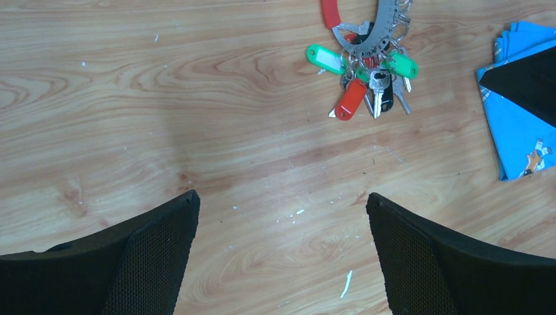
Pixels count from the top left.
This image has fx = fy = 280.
The green-capped key at (x=402, y=65) lies, in relation to the blue cloth at (x=524, y=136), on the left side of it in the image.
Vertical direction of the green-capped key at (x=402, y=65) from the blue cloth at (x=524, y=136) in the frame: up
